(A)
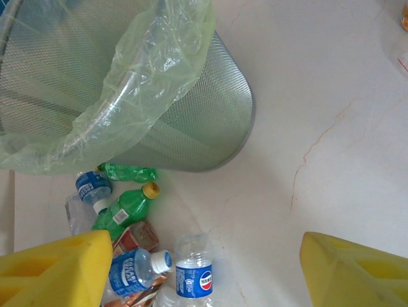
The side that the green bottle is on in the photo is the left.
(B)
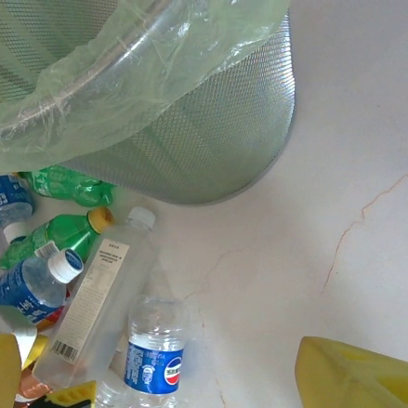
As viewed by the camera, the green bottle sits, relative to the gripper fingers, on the left.
